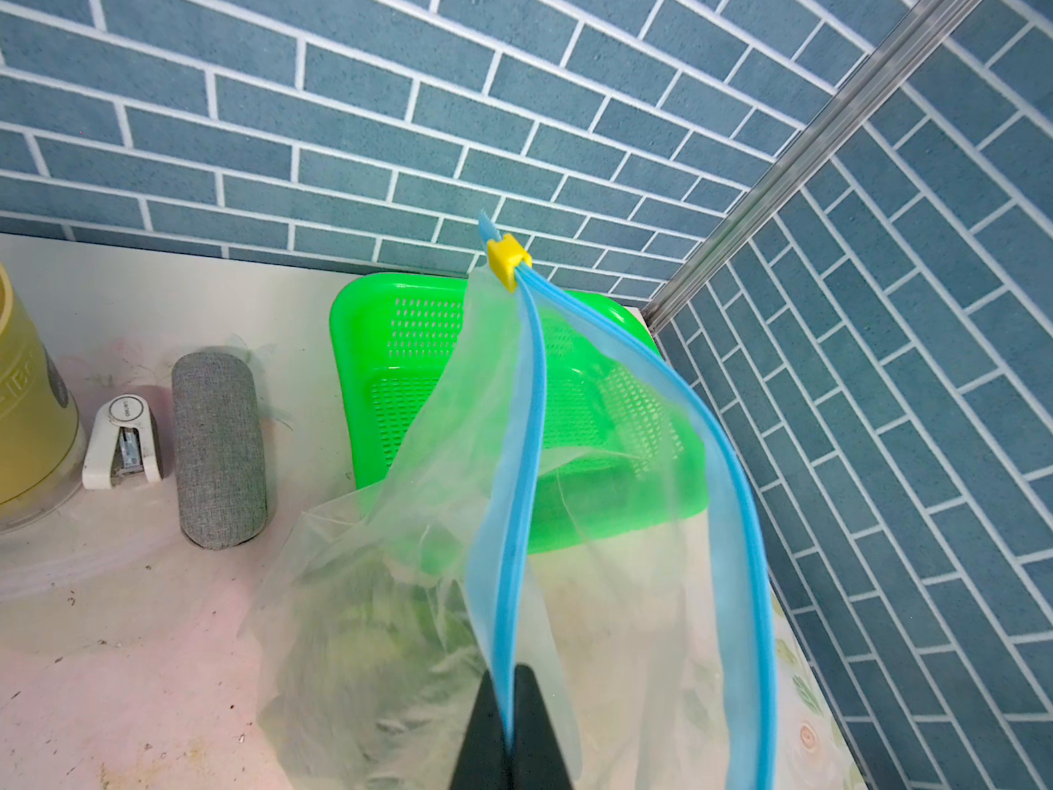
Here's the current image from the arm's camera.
1. From the point of view of a person staring straight into this camera, is the grey case located at <218, 448> toward their left or right? Format: JSON
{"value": "right"}
2. Which vertical line of a 3x3 composition grid lies farther from the white stapler: left or right? Format: JSON
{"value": "right"}
